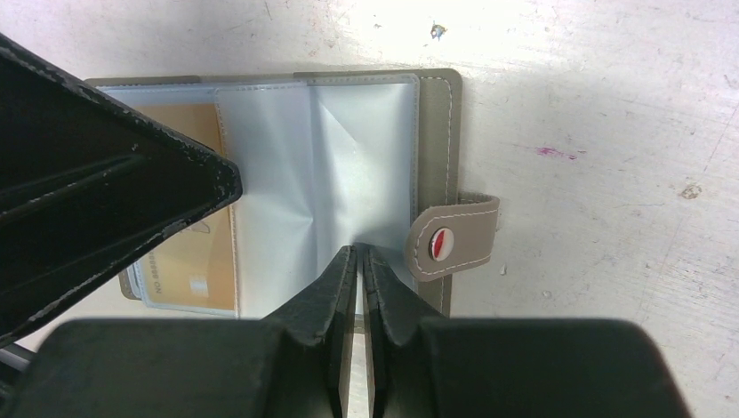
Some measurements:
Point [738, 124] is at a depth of eleven centimetres.
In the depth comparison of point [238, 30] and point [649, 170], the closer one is point [649, 170].
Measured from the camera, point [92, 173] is nine centimetres away.
